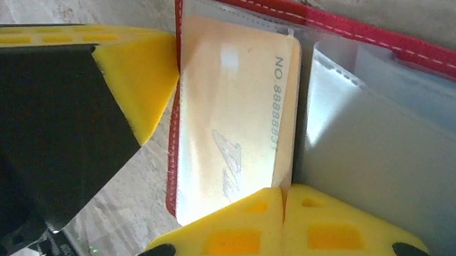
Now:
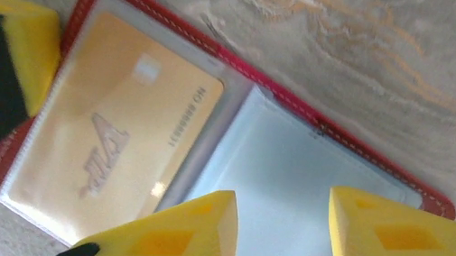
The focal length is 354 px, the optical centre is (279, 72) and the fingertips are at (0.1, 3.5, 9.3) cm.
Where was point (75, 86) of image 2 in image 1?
[192, 102]
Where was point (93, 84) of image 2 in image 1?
[203, 96]
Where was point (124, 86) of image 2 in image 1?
[221, 88]
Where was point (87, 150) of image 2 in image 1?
[219, 173]
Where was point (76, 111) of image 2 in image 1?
[199, 127]
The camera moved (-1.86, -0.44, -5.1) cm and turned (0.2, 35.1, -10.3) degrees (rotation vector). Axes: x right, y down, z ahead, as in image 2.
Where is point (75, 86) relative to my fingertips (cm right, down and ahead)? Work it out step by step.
Match in image 1: (192, 102)
Lens distortion: small
Corrected for the turn = (192, 102) rotated by (-0.2, -35.1, 10.3) degrees = (-133, 68)
Parallax in x = -133 − 75 = -208 px
Pixels from centre = -133 − 279 = -412 px
Depth = (focal length × move right − pixels from centre × move ahead) ÷ parallax = (354 × (-1.86) − (-412) × (-5.1)) ÷ (-208) = (-658.44 − 2101.2) ÷ (-208) = -2759.64 ÷ (-208) = 13.3 cm
Right of the camera = (x − centre x) × depth ÷ focal length = (75 − 279) × 13.3 ÷ 354 = -7.7 cm
Down from the camera = (y − centre y) × depth ÷ focal length = (86 − 72) × 13.3 ÷ 354 = 0.5 cm
Offset = (right, down, depth) − fingertips = (-7.7, 0.5, 13.3) − (0.1, 3.5, 9.3) = (-7.8, -3.0, 4.0) cm
Would the fingertips close on that exact spot? no
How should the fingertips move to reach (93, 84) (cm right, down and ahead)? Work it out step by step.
Match in image 1: (203, 96)
Lens distortion: small
Corrected for the turn = (203, 96) rotated by (-0.2, -35.1, 10.3) degrees = (-108, 62)
Parallax in x = -108 − 93 = -201 px
Pixels from centre = -108 − 279 = -387 px
Depth = (focal length × move right − pixels from centre × move ahead) ÷ parallax = (354 × (-1.86) − (-387) × (-5.1)) ÷ (-201) = (-658.44 − 1973.7) ÷ (-201) = -2632.14 ÷ (-201) = 13.1 cm
Right of the camera = (x − centre x) × depth ÷ focal length = (93 − 279) × 13.1 ÷ 354 = -6.9 cm
Down from the camera = (y − centre y) × depth ÷ focal length = (84 − 72) × 13.1 ÷ 354 = 0.4 cm
Offset = (right, down, depth) − fingertips = (-6.9, 0.4, 13.1) − (0.1, 3.5, 9.3) = (-7.0, -3.1, 3.8) cm
Would the fingertips close on that exact spot? no
